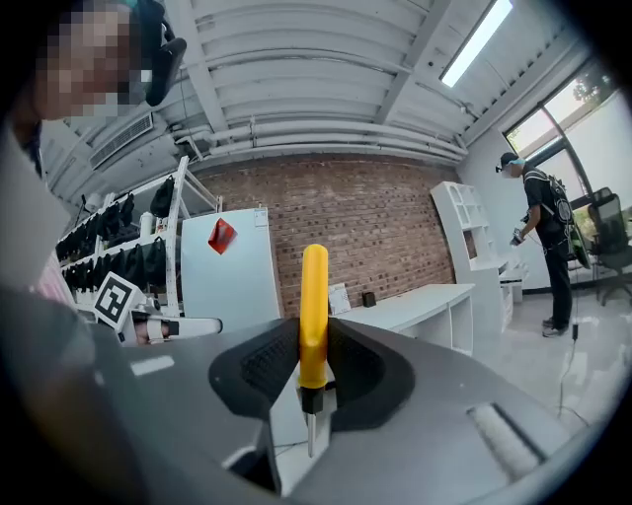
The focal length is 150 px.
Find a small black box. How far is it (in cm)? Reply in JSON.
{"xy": [367, 297], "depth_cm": 126.0}
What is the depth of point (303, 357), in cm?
9.7
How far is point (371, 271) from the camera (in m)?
1.456
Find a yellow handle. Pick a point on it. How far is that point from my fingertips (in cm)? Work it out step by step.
Where the fingertips would meet: pixel (306, 320), depth ≈ 10.7 cm
Yellow handle: pixel (312, 339), depth ≈ 9.8 cm
Ahead = object depth − fingertip depth = 9.8 − 10.7 = -0.9 cm
Right of the fingertips ≈ 0.5 cm
Down from the fingertips ≈ 1.2 cm
Total distance = √(ahead² + right² + down²) = √((-0.9)² + 0.5² + 1.2²) = 1.6 cm
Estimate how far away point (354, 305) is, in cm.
136.5
